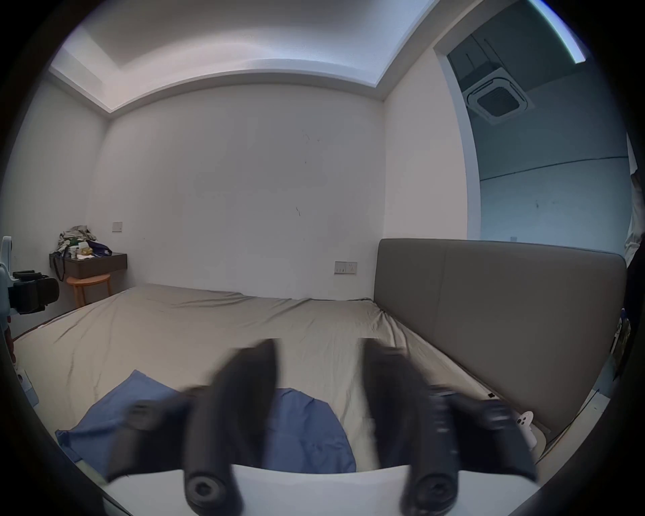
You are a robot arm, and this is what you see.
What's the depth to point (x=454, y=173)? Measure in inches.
about 28.4in
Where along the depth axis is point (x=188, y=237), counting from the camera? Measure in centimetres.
about 125.3cm
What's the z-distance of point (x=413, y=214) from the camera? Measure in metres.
about 1.086m
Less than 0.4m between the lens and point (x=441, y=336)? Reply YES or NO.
NO
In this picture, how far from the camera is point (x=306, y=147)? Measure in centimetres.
about 132.6cm
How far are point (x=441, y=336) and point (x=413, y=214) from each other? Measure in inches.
about 29.0in
